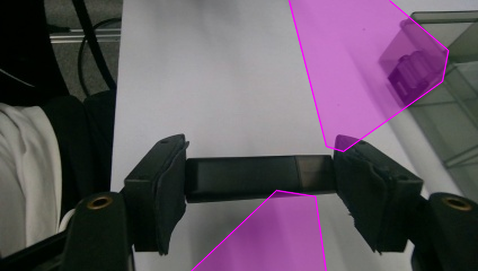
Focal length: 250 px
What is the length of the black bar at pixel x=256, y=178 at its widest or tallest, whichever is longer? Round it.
I'd say 2 inches.
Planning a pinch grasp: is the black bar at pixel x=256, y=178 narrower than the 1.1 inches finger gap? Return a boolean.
True
